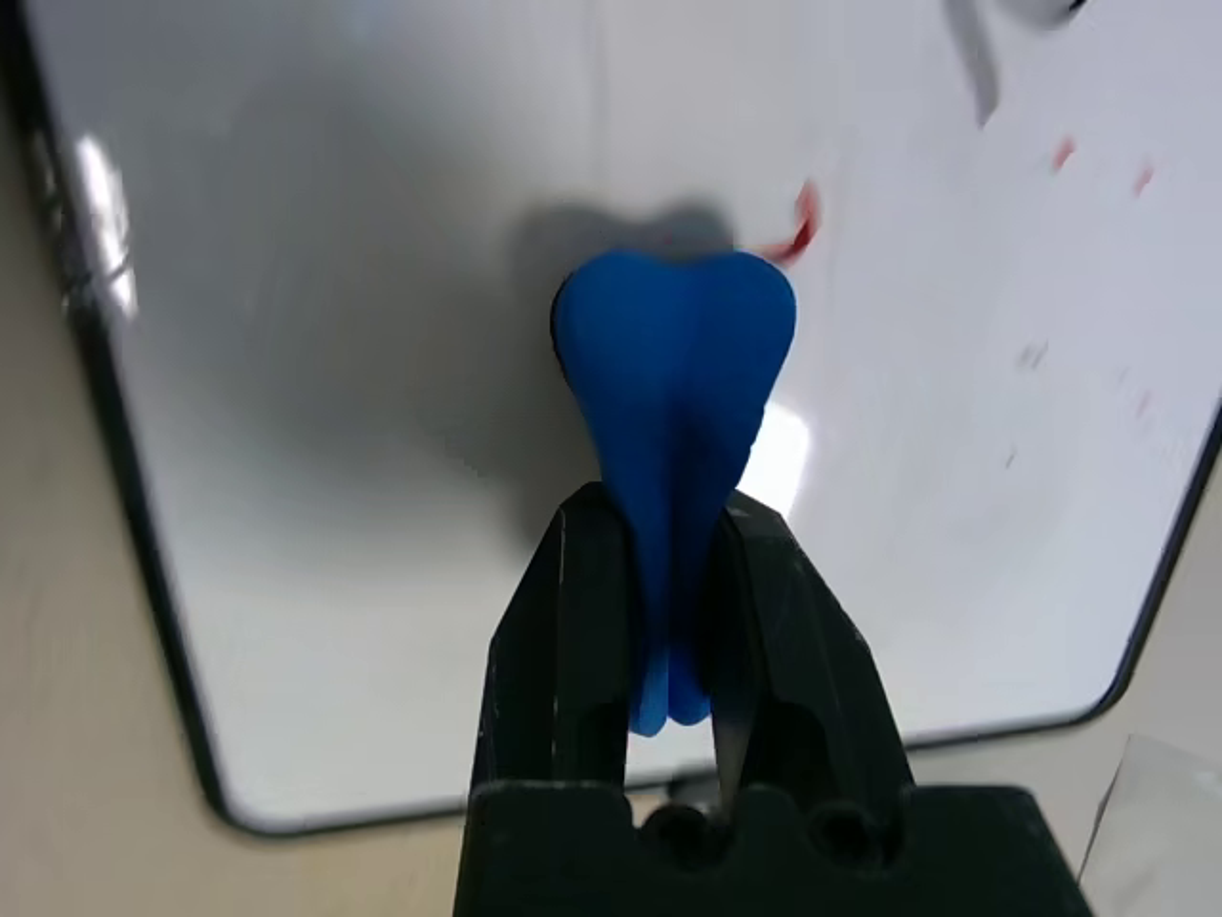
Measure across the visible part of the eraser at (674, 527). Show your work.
Physical span ≈ 6.8 cm
Opposite edges: (674, 262), (674, 719)
Span in the image = 719 - 262 = 457 px
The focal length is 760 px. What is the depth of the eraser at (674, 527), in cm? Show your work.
Distance = focal length × physical span / span in the image = 760 × 6.8 / 457 = 11.3 cm
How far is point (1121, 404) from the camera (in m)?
0.161
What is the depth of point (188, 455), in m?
0.129
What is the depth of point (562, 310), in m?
0.111
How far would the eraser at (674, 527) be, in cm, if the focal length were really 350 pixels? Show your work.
Distance = focal length × physical span / span in the image = 350 × 6.8 / 457 = 5.2 cm
